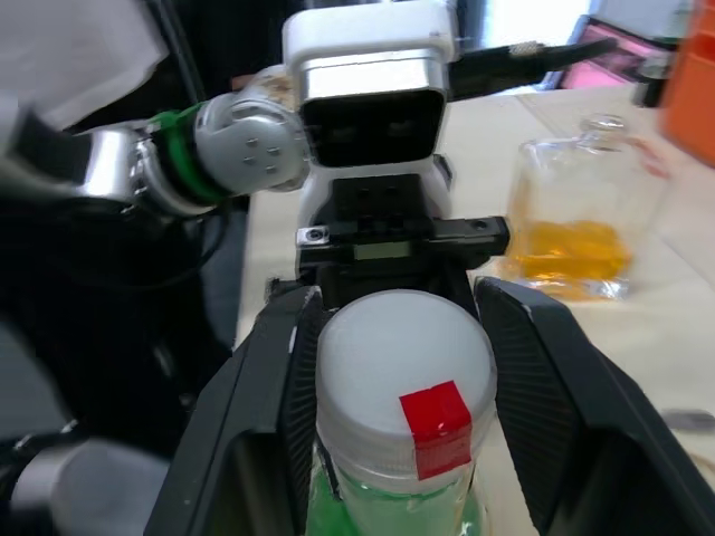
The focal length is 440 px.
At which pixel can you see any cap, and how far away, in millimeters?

(404, 367), 82 millimetres

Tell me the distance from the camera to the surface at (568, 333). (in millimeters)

72 millimetres.

